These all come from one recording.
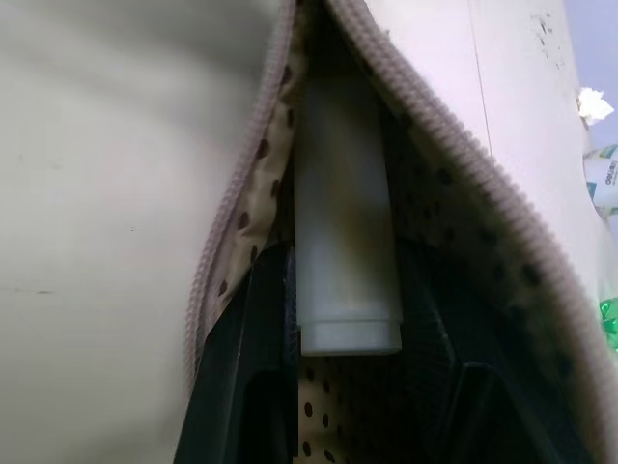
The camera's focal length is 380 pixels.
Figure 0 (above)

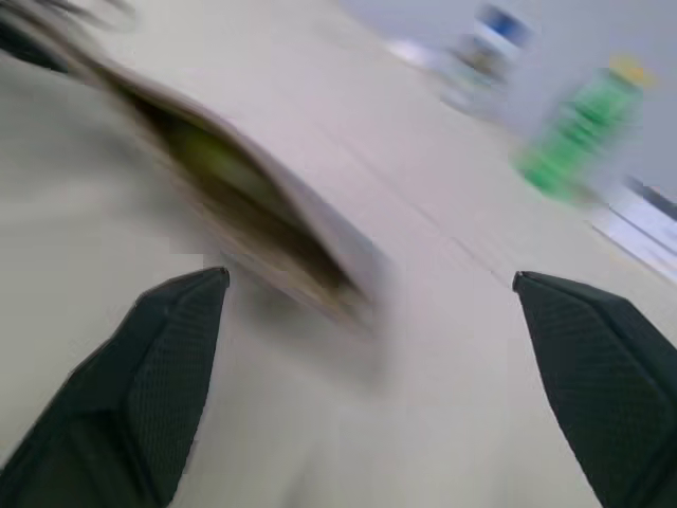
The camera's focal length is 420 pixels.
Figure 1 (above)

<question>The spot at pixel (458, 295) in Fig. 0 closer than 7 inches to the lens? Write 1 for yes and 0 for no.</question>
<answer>1</answer>
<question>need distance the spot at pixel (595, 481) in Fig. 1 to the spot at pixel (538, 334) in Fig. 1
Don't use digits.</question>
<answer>one inch</answer>
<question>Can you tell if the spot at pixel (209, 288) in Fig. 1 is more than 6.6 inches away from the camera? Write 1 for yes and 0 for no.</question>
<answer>0</answer>
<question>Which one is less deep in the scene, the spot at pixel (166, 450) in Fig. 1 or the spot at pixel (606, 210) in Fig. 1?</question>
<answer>the spot at pixel (166, 450) in Fig. 1</answer>
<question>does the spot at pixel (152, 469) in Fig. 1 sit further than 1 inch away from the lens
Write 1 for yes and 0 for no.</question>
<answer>1</answer>
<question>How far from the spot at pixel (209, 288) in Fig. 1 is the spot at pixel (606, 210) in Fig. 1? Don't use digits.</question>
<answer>twenty inches</answer>
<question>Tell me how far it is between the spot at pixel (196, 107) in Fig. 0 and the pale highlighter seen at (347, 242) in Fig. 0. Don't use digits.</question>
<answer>three inches</answer>
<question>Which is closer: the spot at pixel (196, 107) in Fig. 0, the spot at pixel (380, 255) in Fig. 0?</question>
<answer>the spot at pixel (380, 255) in Fig. 0</answer>
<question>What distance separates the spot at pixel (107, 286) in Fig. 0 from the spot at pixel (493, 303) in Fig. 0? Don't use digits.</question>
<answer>three inches</answer>
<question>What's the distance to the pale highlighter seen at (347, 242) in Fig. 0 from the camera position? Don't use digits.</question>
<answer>three inches</answer>
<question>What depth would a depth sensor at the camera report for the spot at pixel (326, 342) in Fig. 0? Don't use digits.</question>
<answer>three inches</answer>
